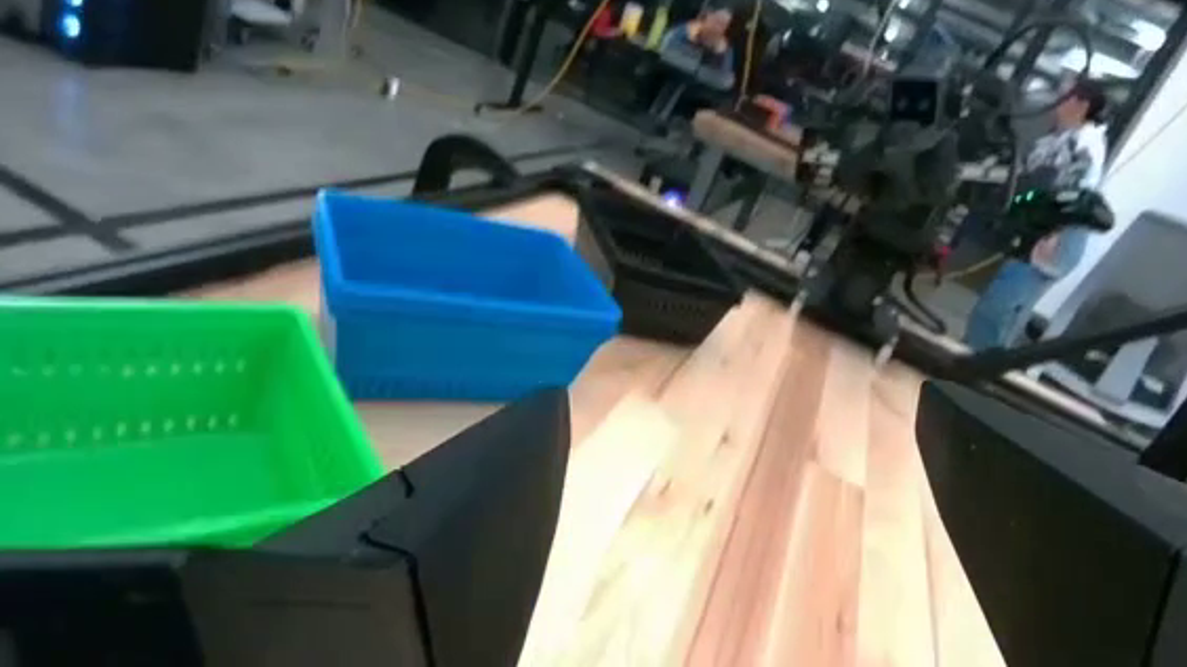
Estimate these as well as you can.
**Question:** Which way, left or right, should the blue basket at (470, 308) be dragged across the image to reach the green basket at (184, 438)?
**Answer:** Left

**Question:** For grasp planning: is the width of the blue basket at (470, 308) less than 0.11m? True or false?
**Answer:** False

